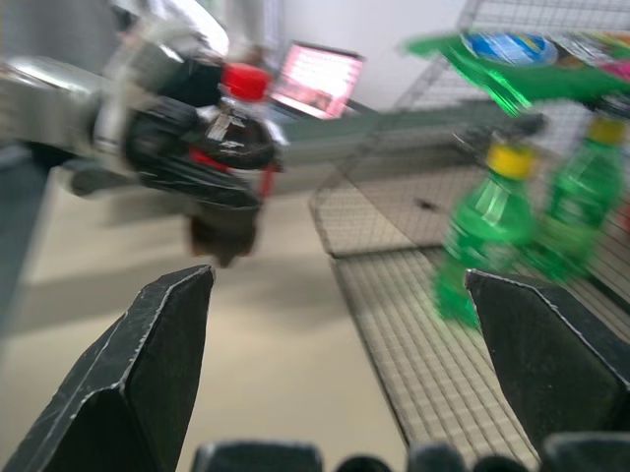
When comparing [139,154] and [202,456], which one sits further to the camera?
[139,154]

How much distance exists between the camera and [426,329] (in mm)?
343

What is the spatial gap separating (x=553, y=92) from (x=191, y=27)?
23.0 cm

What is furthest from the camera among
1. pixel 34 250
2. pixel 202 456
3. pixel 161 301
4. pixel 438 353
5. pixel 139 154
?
pixel 34 250

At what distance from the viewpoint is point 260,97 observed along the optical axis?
0.256m

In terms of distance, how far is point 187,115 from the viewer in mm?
253

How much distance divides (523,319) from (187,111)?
0.238 metres

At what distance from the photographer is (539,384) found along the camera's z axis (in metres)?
0.074

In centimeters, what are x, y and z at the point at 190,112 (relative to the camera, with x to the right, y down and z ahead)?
(-8.0, -8.1, 25.7)

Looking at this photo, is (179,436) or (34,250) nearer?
(179,436)

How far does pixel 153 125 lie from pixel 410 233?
0.311m

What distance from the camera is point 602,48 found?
240 millimetres

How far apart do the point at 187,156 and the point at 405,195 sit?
34.3 cm

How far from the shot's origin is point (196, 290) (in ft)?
0.286

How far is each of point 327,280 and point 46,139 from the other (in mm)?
262

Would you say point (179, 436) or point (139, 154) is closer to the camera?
point (179, 436)

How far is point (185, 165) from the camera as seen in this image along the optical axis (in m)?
0.249

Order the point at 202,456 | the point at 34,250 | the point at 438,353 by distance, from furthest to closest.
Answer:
the point at 34,250
the point at 438,353
the point at 202,456

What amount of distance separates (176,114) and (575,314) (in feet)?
0.801

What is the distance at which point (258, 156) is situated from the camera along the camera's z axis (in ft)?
0.828

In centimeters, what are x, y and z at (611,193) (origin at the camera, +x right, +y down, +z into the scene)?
(26.6, -3.7, 34.1)

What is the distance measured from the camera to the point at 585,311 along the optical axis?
70 mm

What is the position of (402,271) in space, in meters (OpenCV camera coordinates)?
(0.094, 0.038, 0.402)
